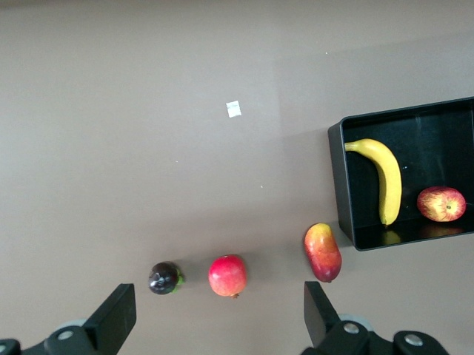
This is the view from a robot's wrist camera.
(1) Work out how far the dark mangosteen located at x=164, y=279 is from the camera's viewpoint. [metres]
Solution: Somewhere near 0.561 metres.
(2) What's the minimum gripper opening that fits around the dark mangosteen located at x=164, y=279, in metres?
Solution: About 0.070 metres, judging by the image.
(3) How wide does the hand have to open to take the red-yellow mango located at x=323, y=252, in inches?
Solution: Roughly 2.5 inches.
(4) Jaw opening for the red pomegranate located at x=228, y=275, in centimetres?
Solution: 7.6 centimetres or so.
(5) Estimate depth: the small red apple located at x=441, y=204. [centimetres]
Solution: I'd say 54.2 centimetres.
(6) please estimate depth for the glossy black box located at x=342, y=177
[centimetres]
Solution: Depth: 52.4 centimetres.
